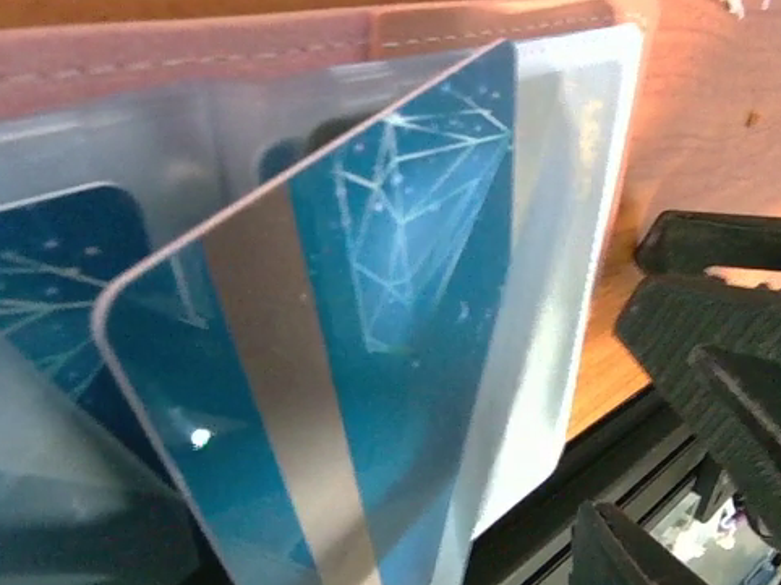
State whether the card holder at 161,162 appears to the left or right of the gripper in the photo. left
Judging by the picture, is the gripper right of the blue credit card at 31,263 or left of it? right
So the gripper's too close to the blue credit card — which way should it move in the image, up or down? down
